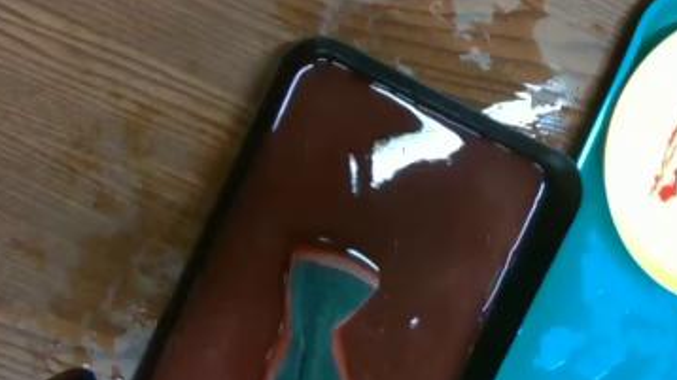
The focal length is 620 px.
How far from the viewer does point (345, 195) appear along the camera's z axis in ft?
1.208

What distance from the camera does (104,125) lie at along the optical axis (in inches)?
14.29

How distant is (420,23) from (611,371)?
258 mm

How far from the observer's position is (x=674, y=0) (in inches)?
14.21

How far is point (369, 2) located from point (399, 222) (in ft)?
0.432

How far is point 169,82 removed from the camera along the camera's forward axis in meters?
0.362

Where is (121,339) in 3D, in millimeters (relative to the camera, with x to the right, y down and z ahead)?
(-126, 88, 376)

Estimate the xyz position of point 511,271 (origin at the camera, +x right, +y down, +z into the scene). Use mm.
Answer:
(109, 51, 376)

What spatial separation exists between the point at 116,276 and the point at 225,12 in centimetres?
16.6

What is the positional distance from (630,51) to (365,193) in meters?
0.186

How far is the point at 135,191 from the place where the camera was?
0.367 metres

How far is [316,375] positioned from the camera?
37.9 cm

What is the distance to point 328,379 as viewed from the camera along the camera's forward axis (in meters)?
0.379

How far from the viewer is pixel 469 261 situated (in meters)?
0.375

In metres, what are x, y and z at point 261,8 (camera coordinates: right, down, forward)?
(-0.043, -0.105, 0.360)

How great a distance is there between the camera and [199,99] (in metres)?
0.364

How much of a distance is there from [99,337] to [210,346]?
0.064 meters

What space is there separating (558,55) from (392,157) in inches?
4.83
